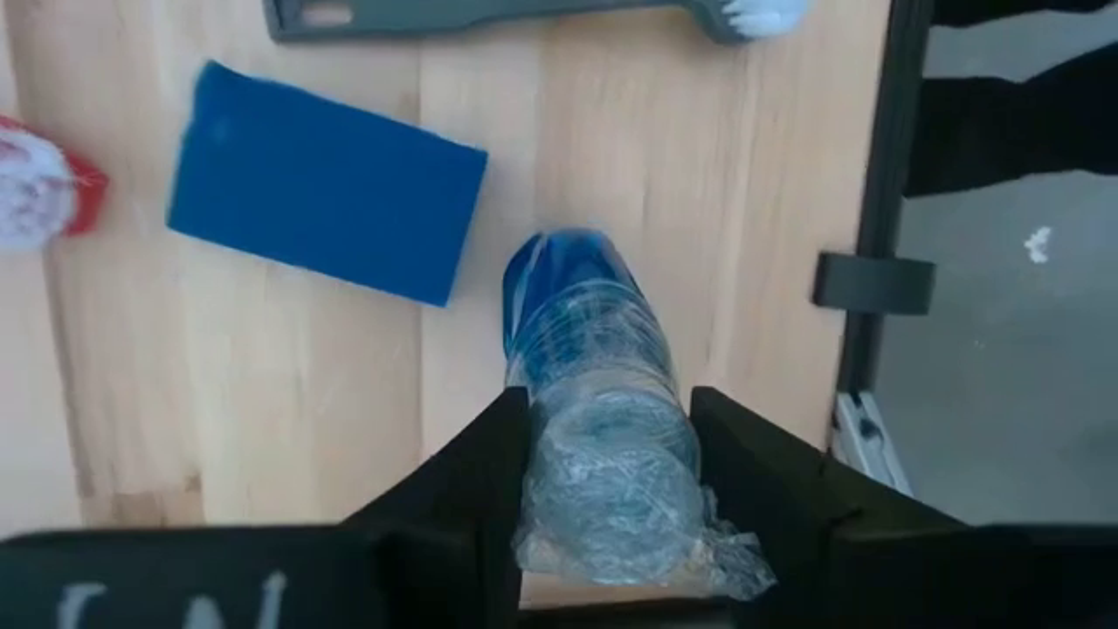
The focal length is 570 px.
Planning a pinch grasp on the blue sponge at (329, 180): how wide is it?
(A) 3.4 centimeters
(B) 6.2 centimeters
B
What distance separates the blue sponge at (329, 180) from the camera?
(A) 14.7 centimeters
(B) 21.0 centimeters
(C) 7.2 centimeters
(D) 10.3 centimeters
B
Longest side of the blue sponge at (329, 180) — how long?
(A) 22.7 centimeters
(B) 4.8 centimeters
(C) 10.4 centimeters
C
